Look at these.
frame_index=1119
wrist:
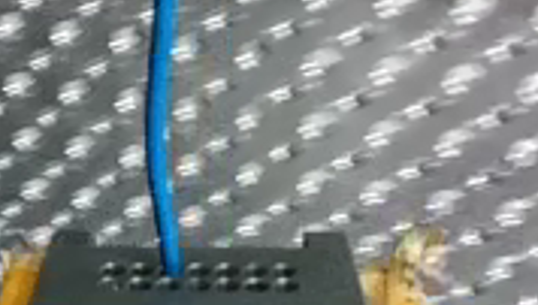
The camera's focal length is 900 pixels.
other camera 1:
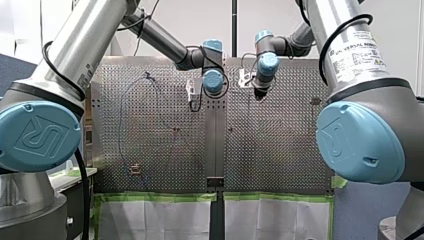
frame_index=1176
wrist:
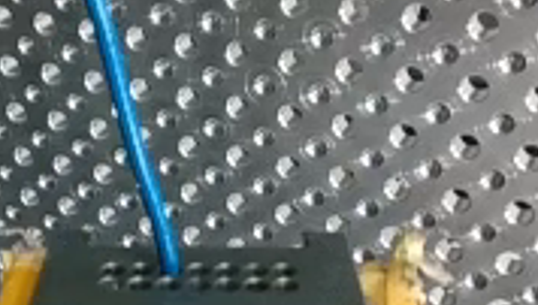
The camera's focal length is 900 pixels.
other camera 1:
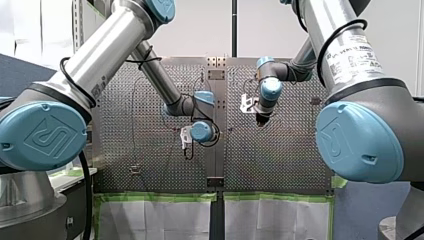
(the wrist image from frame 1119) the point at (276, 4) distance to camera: 264 mm.
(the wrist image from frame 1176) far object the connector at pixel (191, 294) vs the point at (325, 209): The point at (325, 209).
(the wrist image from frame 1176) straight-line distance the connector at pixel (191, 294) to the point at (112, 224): 260 mm.
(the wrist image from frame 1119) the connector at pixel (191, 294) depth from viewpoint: 118 mm.
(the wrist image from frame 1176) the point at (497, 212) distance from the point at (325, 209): 60 mm.
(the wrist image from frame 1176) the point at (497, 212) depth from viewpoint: 304 mm.
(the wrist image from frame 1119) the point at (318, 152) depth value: 283 mm.
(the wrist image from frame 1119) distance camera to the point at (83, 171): 308 mm.
